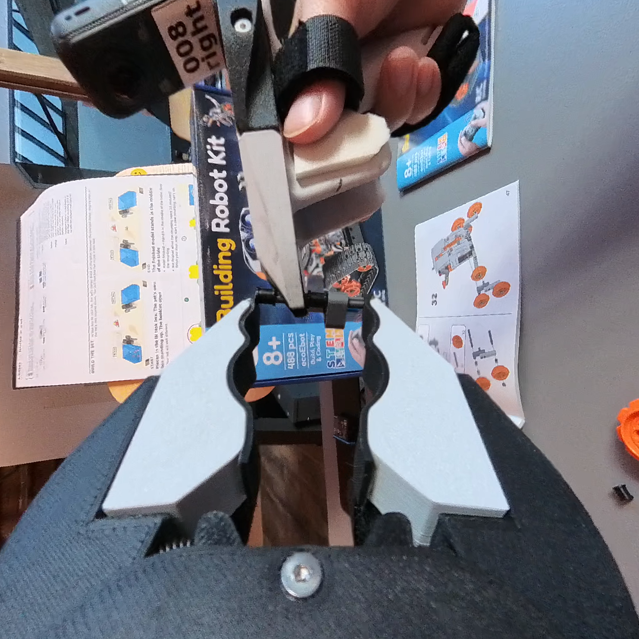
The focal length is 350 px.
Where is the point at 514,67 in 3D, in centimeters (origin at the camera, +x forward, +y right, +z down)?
(27.8, 15.0, -19.3)

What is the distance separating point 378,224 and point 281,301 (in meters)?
0.342

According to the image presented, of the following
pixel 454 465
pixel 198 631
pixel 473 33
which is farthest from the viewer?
pixel 473 33

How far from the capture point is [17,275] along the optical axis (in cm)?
56.7

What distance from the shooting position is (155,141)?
396.3 cm

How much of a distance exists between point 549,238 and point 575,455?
15.3cm

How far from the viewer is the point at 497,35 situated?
0.293 m

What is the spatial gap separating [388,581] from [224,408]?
49mm

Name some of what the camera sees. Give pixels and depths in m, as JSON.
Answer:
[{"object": "thin black axle", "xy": [313, 300], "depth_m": 0.138}]

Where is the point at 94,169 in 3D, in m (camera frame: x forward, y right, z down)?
(3.762, -2.435, -1.604)

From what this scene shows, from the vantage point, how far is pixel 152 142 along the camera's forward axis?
395.1 cm

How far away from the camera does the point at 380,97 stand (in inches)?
6.41

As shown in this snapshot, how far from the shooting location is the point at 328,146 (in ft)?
0.443

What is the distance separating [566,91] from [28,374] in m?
0.701

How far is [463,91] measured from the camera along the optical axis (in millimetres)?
322

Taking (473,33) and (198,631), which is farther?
(473,33)

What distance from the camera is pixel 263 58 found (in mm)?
129

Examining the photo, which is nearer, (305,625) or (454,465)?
(305,625)
